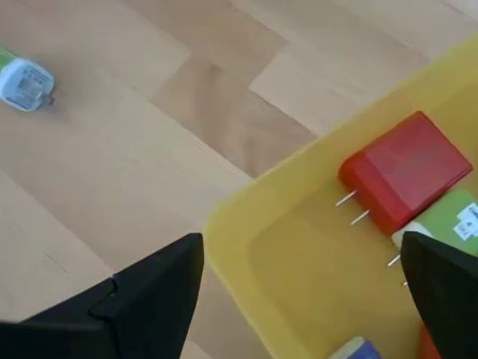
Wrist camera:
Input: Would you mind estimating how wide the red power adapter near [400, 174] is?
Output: approximately 5.8 cm
